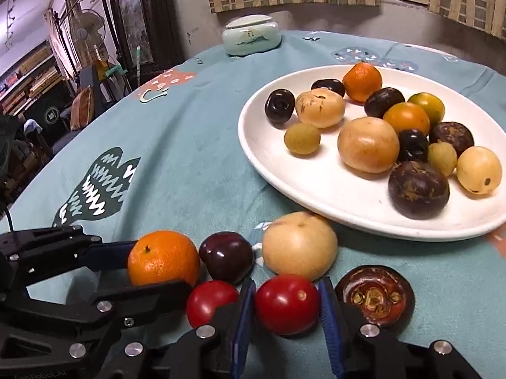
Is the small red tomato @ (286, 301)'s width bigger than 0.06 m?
No.
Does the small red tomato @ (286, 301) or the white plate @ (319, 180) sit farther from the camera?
The white plate.
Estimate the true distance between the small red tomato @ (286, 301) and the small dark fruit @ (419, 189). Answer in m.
0.100 m.
